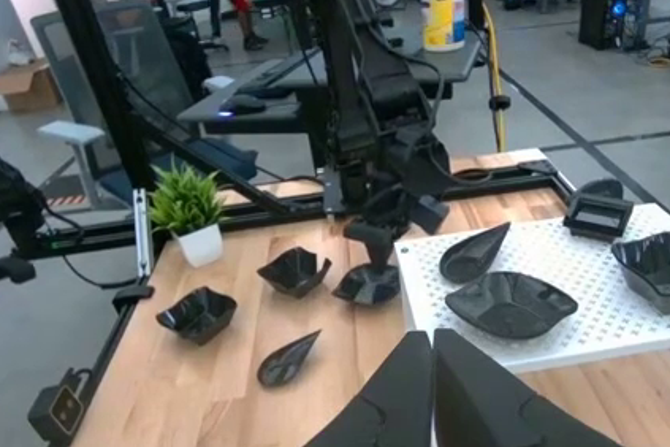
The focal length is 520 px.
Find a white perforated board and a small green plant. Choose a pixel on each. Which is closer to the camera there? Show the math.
White perforated board: pixel (615, 328), depth ≈ 44.6 cm
Small green plant: pixel (186, 210), depth ≈ 78.7 cm
Comparison: 44.6 < 78.7
Answer: white perforated board
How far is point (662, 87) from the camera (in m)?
3.75
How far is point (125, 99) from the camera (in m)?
0.79
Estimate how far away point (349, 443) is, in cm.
6.1
